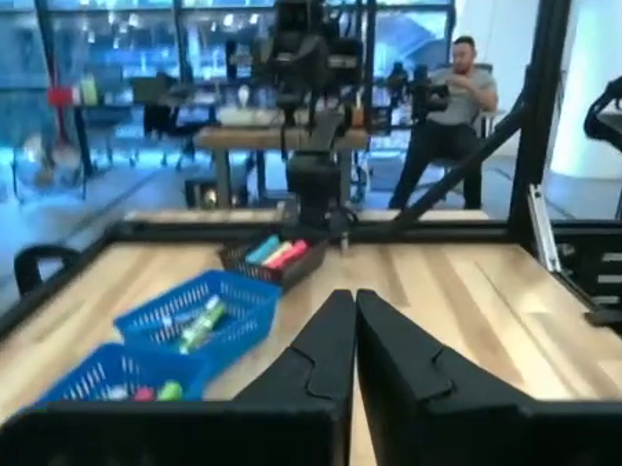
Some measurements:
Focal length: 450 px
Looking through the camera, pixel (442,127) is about 264.6 centimeters away.
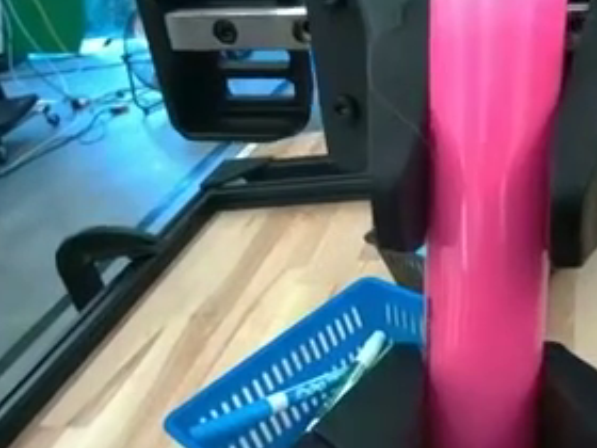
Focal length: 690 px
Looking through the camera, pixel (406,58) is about 10.5 centimeters away.
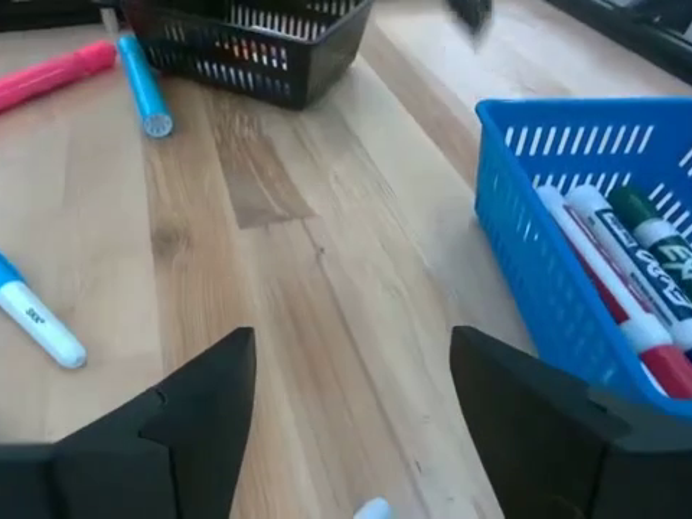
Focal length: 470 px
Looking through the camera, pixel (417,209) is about 25.5 centimeters away.
